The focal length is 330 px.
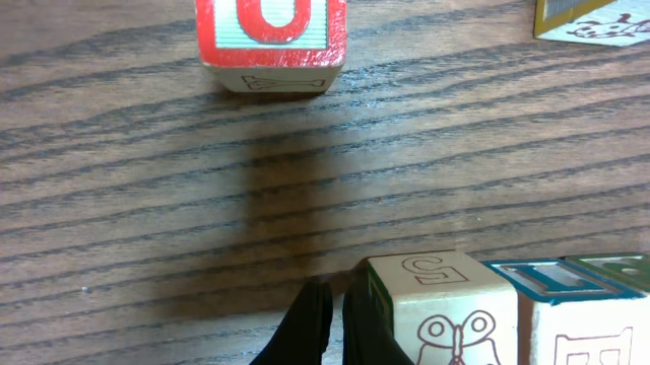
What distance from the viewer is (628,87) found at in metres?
0.105

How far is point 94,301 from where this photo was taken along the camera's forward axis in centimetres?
9.8

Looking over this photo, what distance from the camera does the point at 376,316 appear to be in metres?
0.070

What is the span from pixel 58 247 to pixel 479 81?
0.136m

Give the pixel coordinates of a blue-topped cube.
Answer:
(554, 303)

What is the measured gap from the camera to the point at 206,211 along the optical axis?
0.099 meters

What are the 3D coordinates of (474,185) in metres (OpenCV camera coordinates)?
(0.047, 0.001, 0.105)

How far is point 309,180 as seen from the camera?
3.94 inches

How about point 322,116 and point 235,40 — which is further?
point 322,116

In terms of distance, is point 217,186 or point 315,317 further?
point 217,186

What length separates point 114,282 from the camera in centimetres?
9.8

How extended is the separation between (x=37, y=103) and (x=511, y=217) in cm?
14.6

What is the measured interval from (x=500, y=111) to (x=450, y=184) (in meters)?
0.028

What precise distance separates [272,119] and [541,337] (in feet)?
0.297

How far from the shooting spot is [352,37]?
0.097 m

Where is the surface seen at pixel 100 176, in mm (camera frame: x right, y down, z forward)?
(-66, -2, 95)

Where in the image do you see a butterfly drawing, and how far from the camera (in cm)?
[457,340], 7.8 cm

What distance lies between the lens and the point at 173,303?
0.329ft

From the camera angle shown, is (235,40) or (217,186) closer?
(235,40)
